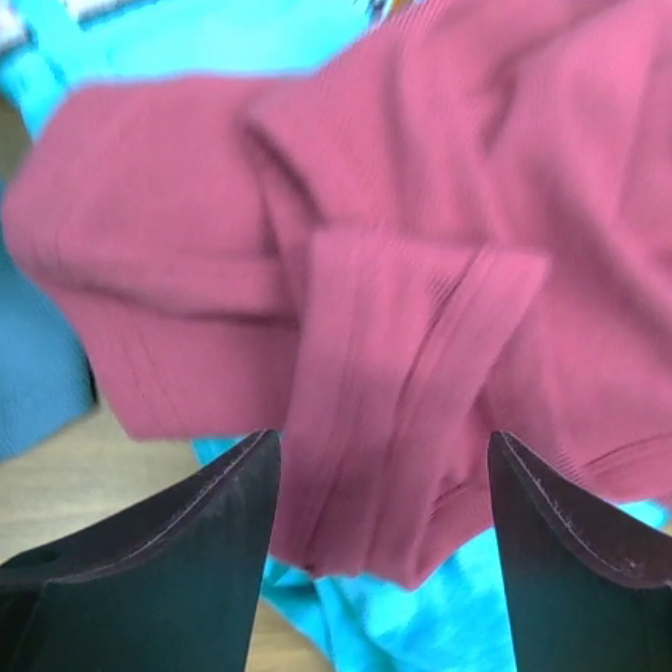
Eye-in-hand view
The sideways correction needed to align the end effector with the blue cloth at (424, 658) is 1.1 cm to the right.
